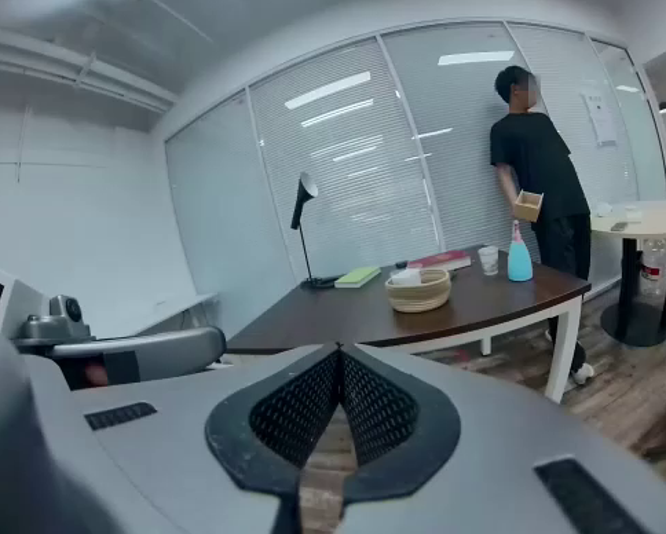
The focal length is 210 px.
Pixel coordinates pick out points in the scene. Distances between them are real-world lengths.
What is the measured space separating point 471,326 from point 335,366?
487 mm

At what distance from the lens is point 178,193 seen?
1.605 m

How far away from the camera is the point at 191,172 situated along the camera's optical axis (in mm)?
1524

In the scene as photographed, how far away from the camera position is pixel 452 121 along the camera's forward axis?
1.027 metres

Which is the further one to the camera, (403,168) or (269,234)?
(269,234)

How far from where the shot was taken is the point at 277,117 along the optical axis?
1.264 metres

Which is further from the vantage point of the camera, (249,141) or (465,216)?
(249,141)

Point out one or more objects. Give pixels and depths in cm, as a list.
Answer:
- basket (419, 291): 56.8 cm

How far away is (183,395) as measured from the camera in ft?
0.177

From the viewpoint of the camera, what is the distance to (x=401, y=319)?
1.915 ft

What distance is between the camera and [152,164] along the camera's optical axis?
143.0 cm

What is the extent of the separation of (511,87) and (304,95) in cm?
136.6

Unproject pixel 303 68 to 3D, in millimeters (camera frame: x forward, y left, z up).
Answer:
(1124, 236, 1457)

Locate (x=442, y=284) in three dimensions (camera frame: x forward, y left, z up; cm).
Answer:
(55.3, -31.0, -5.5)

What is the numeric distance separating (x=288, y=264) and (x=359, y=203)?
26.76 inches

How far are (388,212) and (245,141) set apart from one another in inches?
47.53

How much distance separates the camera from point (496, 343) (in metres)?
1.222

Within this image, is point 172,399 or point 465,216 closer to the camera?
point 172,399
